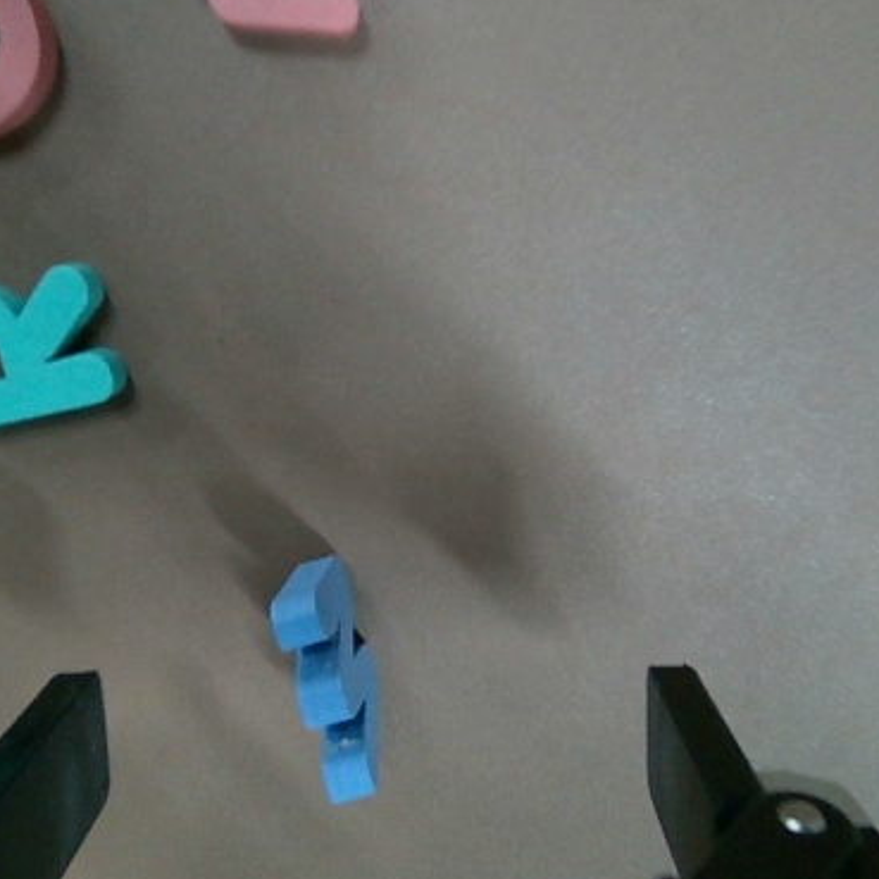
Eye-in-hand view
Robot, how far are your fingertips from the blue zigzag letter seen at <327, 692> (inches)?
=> 0.5 inches
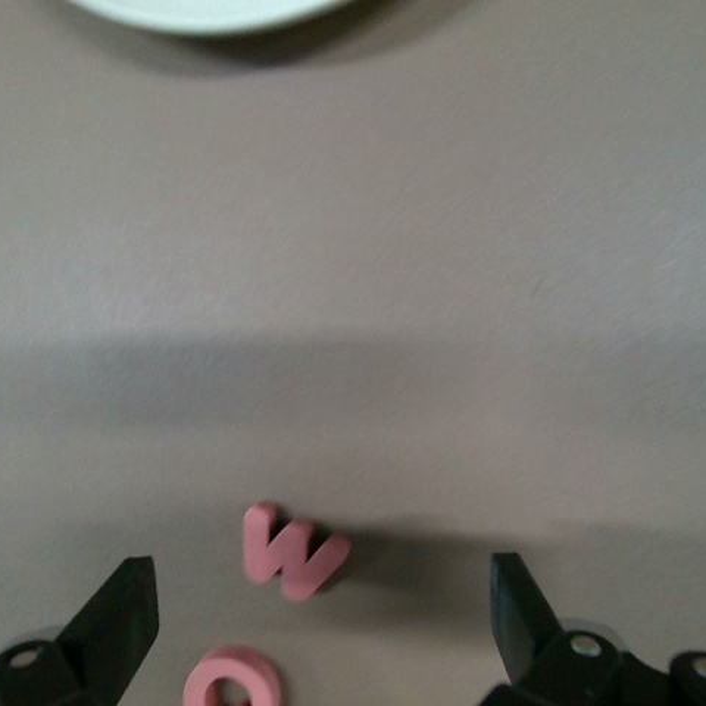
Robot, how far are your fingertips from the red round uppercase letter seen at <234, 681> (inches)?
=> 3.0 inches
